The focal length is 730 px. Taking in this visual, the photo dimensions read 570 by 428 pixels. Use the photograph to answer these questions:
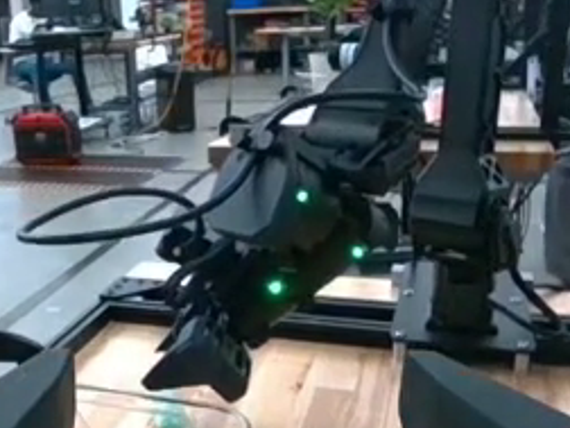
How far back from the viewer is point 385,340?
0.720 m

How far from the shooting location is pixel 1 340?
63.8cm

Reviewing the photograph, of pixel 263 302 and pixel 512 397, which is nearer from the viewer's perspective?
pixel 512 397

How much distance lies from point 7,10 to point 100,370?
501.5cm

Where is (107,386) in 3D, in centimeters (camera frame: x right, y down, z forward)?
(-16.1, 15.6, 64.2)

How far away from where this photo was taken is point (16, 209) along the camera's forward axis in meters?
4.011

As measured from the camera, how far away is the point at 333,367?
2.230ft

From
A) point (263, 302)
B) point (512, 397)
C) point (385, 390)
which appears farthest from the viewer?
point (385, 390)

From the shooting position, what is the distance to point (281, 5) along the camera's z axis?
4.952m

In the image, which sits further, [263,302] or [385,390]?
[385,390]

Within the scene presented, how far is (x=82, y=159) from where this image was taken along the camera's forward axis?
4.965 m

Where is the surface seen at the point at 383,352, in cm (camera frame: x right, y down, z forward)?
(9.1, 13.2, 70.9)

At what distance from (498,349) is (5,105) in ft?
17.010

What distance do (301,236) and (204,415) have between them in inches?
8.61

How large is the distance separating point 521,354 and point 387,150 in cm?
30.1

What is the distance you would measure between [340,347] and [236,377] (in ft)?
0.846

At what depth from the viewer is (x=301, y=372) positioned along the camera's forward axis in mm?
675

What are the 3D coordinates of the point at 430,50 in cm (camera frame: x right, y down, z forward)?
(9.0, -10.3, 49.1)

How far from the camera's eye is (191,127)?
5383 mm

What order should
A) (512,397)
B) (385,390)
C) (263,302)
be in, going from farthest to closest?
(385,390)
(263,302)
(512,397)

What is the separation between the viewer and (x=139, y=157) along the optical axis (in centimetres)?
493.8

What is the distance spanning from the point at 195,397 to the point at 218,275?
7.77 inches
